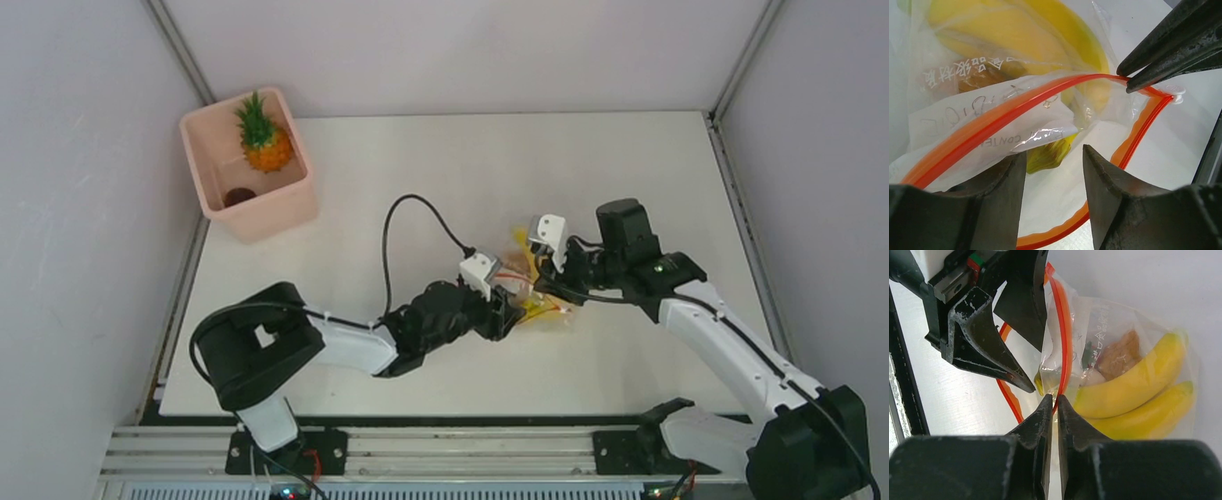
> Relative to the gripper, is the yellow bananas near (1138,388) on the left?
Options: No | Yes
No
